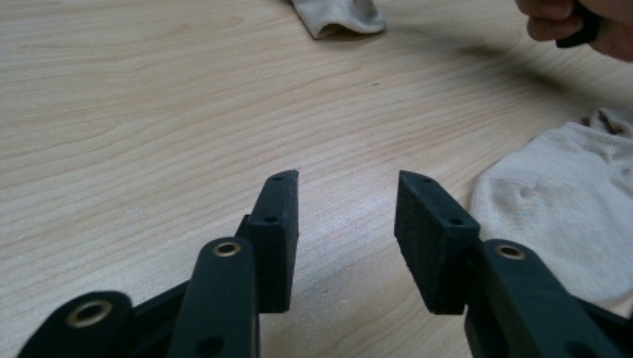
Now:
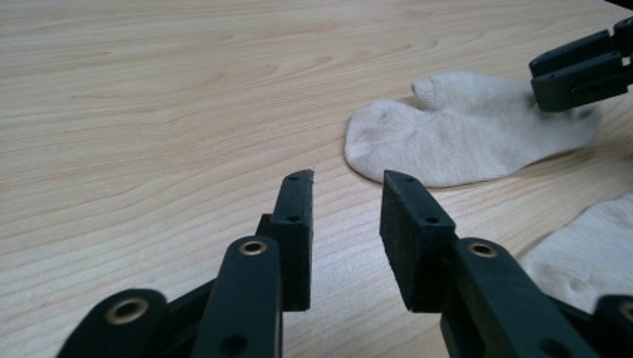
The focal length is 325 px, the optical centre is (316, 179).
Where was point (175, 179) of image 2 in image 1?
[148, 122]
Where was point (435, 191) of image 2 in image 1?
[402, 126]
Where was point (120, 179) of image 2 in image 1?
[89, 124]
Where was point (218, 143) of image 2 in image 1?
[189, 89]
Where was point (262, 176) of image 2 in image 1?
[236, 117]
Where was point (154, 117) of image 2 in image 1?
[119, 65]
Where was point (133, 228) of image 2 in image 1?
[109, 168]
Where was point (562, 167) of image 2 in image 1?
[514, 104]
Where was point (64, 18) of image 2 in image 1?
out of view
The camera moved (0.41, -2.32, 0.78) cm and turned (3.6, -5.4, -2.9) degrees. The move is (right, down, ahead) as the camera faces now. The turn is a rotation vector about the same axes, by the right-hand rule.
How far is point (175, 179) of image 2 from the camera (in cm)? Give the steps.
Same point in image 1: (148, 122)
Lens distortion: small
With the camera's turn undone = (148, 122) rotated by (-3.6, 5.4, 2.9) degrees = (189, 138)
Parallax in y = 138 - 179 = -41 px
Pixels from centre = 138 - 179 = -41 px
Depth = (focal length · move down - pixels from centre · move ahead) / parallax = (325 · (-2.32) - (-41) · 0.78) / (-41) = (-754 - (-31.98)) / (-41) = -722.02 / (-41) = 17.6 cm
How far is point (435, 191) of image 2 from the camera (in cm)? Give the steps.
Same point in image 1: (402, 126)
Lens distortion: small
With the camera's turn undone = (402, 126) rotated by (-3.6, 5.4, 2.9) degrees = (437, 151)
Parallax in y = 151 - 191 = -40 px
Pixels from centre = 151 - 179 = -28 px
Depth = (focal length · move down - pixels from centre · move ahead) / parallax = (325 · (-2.32) - (-28) · 0.78) / (-40) = (-754 - (-21.84)) / (-40) = -732.16 / (-40) = 18.3 cm
